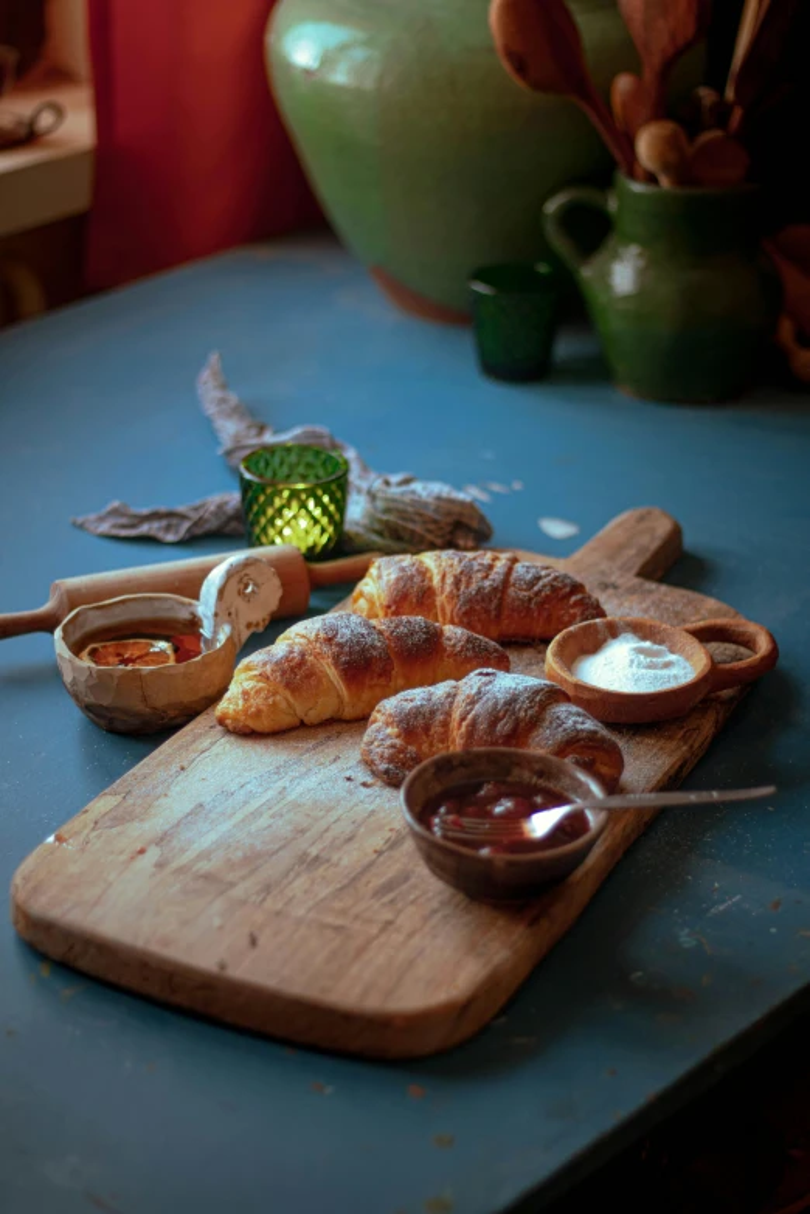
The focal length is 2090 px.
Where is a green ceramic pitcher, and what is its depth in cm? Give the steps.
Location: (674, 287)
Opposite edges: (584, 188), (745, 386)
Size in the image = √((745 − 584)² + (386 − 188)²) = 255 px
Actual size ≈ 17.6 cm
Depth = focal length × actual size ÷ size in the image = 2090 × 17.6 ÷ 255 = 144.3 cm
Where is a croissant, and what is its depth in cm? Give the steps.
Location: (346, 669)
Opposite edges: (222, 700), (492, 641)
Size in the image = √((492 − 222)² + (700 − 641)²) = 276 px
Actual size ≈ 13.7 cm
Depth = focal length × actual size ÷ size in the image = 2090 × 13.7 ÷ 276 = 103.7 cm
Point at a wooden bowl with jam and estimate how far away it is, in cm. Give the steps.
Location: (163, 647)
Opposite edges: (72, 695), (281, 586)
Size in the image = √((281 − 72)² + (695 − 586)²) = 236 px
Actual size ≈ 12.1 cm
Depth = focal length × actual size ÷ size in the image = 2090 × 12.1 ÷ 236 = 107.2 cm
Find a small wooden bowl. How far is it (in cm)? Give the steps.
Location: (677, 644)
Opposite edges: (546, 675), (776, 653)
Size in the image = √((776 − 546)² + (675 − 653)²) = 231 px
Actual size ≈ 11.7 cm
Depth = focal length × actual size ÷ size in the image = 2090 × 11.7 ÷ 231 = 105.9 cm
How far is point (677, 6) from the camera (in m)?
1.355
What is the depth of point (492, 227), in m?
1.540
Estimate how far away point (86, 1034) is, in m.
0.872
